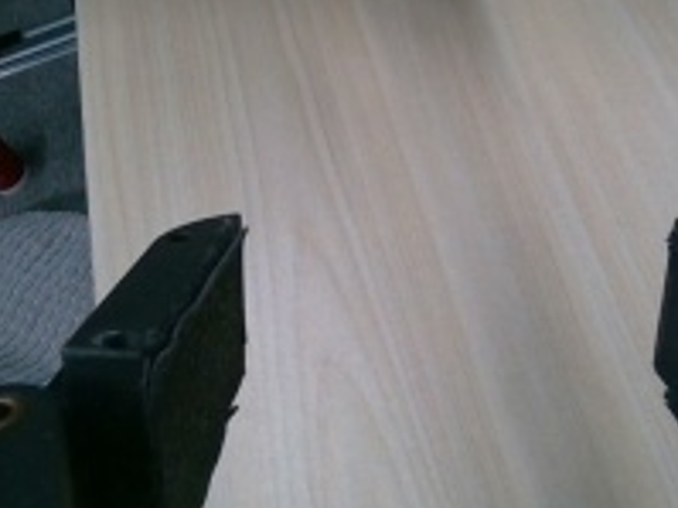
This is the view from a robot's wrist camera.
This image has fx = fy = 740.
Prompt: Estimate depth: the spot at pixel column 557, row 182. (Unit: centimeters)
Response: 21.0 cm

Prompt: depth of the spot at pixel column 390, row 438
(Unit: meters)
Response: 0.195 m

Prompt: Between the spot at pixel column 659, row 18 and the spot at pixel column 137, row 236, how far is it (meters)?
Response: 0.180 m

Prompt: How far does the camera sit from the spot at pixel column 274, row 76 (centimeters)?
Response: 25.6 cm

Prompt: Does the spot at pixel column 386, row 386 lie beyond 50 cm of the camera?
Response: no

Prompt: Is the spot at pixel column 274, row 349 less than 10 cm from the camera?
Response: no

